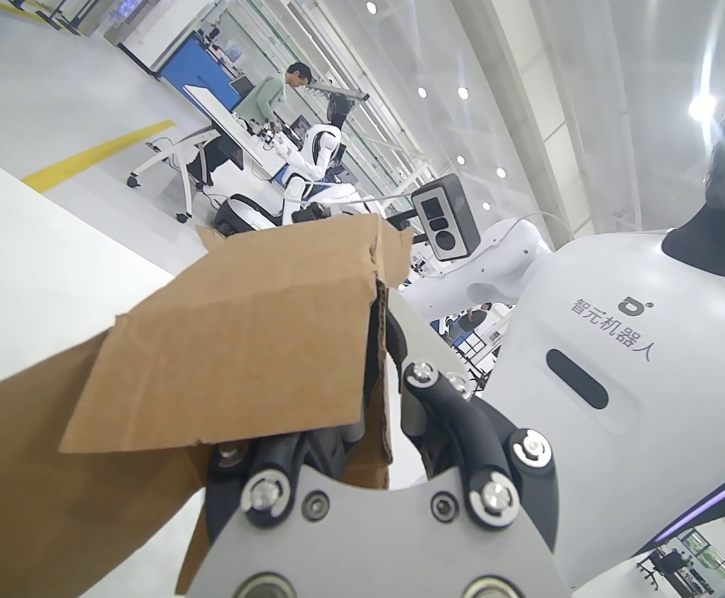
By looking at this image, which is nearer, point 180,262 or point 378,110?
point 180,262

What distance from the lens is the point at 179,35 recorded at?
162.78 inches

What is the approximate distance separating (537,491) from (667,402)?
0.784 feet

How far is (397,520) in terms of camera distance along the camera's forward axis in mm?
58

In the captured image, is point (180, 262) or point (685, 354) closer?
point (685, 354)

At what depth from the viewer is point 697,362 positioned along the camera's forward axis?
20.0cm

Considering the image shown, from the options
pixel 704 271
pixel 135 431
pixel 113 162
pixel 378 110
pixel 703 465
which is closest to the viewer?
pixel 135 431

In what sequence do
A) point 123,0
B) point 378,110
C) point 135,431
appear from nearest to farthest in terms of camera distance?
point 135,431, point 123,0, point 378,110

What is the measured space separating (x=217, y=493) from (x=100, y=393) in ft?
0.131

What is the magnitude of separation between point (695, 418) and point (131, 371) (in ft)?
1.064

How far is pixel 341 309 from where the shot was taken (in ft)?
0.278

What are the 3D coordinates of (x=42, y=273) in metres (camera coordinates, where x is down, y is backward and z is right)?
(-0.033, -0.401, -0.420)

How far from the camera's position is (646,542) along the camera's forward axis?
242mm

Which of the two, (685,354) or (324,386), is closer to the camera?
(324,386)

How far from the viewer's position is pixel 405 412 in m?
0.094

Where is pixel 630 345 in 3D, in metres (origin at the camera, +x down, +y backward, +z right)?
(0.039, -0.233, 0.218)

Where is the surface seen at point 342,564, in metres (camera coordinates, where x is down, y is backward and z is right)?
(0.045, -0.052, -0.004)

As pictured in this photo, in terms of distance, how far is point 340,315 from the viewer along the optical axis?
0.274 ft

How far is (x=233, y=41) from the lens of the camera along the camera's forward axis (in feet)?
15.828

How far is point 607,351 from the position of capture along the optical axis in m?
0.246

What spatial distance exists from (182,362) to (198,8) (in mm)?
6031

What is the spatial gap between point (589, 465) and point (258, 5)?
677.3 centimetres

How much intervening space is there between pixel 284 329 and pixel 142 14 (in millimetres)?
6107
